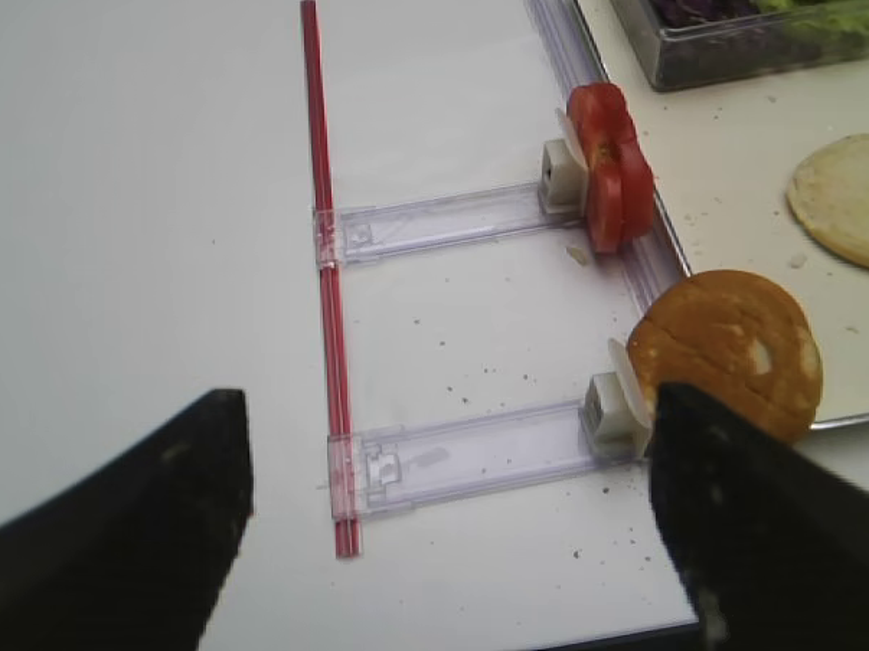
- Is the tray near (725, 146) positioned to the left or right of the gripper in this frame?
= right
- how far do the fingers have to go forward to get to the tray near (725, 146)
Answer in cm. Number only.
= 31.7
